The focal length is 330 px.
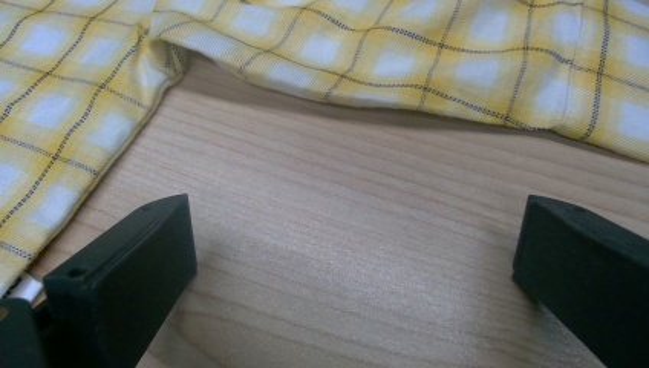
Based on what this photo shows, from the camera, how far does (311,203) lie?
0.105 meters

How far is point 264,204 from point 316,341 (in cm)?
4.2

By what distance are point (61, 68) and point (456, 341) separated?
16.5 cm

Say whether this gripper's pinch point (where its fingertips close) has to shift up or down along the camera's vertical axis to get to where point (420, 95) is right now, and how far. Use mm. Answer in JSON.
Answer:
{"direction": "up", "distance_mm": 36}

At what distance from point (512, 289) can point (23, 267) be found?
13.7 cm

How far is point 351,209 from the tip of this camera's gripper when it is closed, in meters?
0.009

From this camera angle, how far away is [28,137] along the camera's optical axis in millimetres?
112

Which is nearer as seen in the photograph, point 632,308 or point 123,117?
point 632,308

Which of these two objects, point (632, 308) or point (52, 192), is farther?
point (52, 192)

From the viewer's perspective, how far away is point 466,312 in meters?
0.090

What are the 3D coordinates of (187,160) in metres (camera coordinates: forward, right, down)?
(0.112, -0.046, -0.008)

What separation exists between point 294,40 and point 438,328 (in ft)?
0.366

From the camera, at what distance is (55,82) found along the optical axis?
0.404 ft

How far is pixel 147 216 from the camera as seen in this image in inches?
2.77

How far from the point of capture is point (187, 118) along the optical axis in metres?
0.120

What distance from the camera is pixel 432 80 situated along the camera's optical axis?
4.49 inches

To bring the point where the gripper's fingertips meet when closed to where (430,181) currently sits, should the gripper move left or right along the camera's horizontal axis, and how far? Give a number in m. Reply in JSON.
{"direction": "right", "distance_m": 0.026}

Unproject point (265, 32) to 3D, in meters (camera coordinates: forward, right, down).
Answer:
(0.130, -0.023, -0.059)

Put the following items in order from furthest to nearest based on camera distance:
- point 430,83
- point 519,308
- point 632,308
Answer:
point 430,83, point 519,308, point 632,308

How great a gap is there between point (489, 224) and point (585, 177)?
39mm

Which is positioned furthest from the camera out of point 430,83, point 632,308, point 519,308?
point 430,83

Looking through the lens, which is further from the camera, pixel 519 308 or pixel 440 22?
pixel 440 22

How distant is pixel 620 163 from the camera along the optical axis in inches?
4.33

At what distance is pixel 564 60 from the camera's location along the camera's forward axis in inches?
4.58

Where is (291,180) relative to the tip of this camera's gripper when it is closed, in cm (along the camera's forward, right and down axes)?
(-0.4, -1.9, -0.8)

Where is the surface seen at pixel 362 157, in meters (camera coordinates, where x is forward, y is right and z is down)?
(0.112, 0.013, -0.009)
